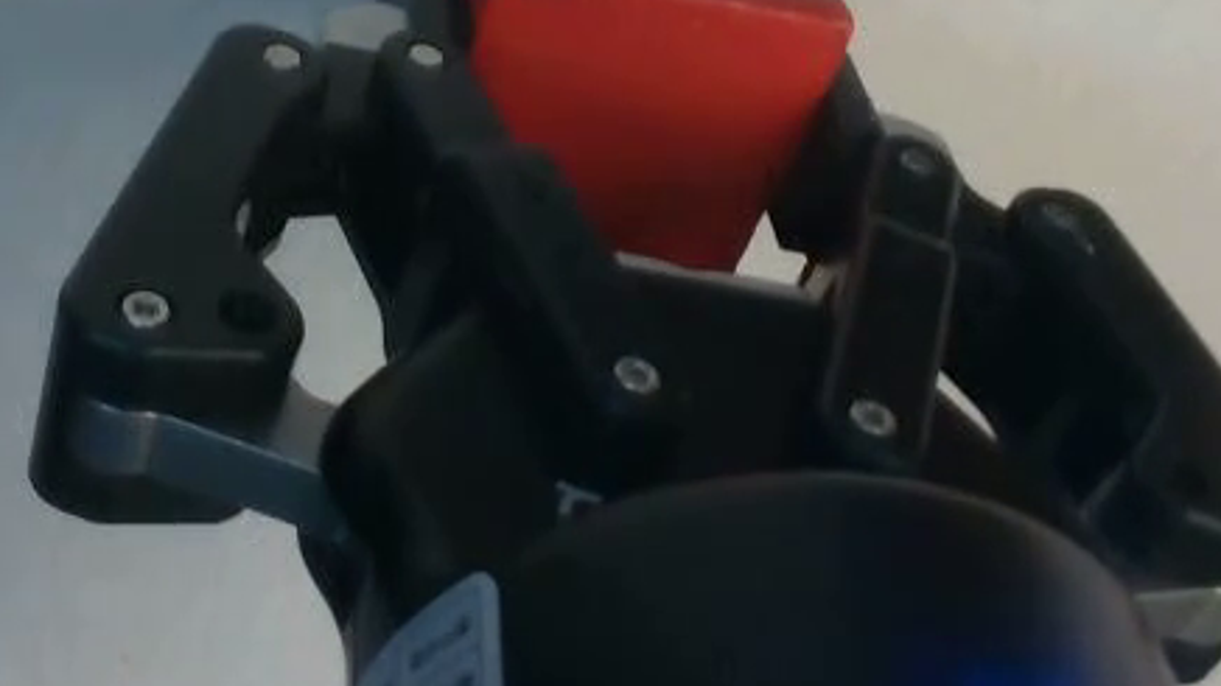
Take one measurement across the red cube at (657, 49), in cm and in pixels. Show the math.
Real size ≈ 4.6 cm
Edge pixels: (467, 9), (829, 85)
Size in the image = √((829 − 467)² + (85 − 9)²) = 370 px
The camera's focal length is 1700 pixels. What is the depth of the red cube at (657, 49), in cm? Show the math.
Distance from the camera = focal length × real size / size in the image = 1700 × 4.6 / 370 = 21.1 cm
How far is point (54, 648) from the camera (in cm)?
42.3
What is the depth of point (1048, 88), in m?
0.345
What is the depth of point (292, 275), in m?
0.356
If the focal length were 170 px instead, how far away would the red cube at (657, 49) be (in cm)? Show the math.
Distance from the camera = focal length × real size / size in the image = 170 × 4.6 / 370 = 2.1 cm
